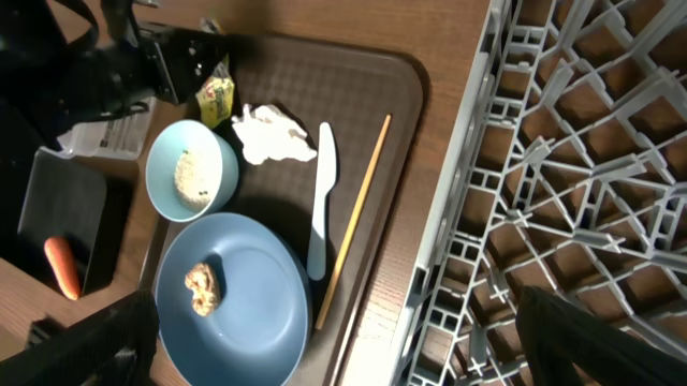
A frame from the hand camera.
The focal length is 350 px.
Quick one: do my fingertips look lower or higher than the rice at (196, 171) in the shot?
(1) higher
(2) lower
(2)
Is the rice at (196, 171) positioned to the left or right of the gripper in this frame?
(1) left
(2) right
(1)
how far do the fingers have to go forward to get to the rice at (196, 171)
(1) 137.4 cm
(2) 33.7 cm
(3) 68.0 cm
(2)
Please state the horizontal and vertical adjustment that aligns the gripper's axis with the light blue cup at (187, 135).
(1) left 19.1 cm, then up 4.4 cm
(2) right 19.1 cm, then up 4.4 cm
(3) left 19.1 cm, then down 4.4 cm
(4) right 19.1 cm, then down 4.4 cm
(3)
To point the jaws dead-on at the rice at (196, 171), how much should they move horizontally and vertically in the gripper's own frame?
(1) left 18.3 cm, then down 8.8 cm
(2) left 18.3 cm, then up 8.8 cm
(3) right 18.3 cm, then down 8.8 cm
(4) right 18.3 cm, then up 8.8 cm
(1)
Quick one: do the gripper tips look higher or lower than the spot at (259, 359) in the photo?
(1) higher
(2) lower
(1)
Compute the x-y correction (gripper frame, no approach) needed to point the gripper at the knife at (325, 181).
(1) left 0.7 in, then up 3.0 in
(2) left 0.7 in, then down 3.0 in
(2)
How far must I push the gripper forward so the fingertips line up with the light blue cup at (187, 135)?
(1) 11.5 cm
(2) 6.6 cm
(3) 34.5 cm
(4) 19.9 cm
(3)
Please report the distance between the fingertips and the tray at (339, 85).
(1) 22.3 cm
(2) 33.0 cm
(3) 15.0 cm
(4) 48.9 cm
(2)
